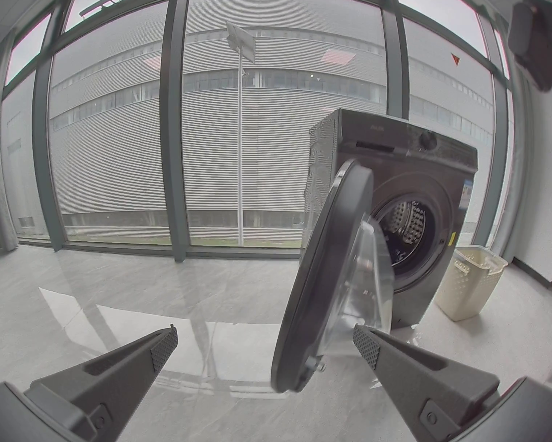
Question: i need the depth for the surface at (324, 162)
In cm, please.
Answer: In camera coordinates, the surface at (324, 162) has a depth of 60.0 centimetres.

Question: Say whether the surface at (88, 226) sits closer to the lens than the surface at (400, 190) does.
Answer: nope

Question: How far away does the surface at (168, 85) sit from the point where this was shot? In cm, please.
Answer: From the viewpoint of this photo, the surface at (168, 85) is 86.8 centimetres away.

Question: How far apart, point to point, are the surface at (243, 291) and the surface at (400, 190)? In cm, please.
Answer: From the surface at (243, 291) to the surface at (400, 190) it is 88.0 centimetres.

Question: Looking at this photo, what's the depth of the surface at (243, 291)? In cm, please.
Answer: The distance from the camera to the surface at (243, 291) is 99.9 centimetres.

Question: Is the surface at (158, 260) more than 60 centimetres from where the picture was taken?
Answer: yep

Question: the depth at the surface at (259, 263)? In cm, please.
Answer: Judging by eye, the surface at (259, 263) is 129.3 centimetres from the camera.

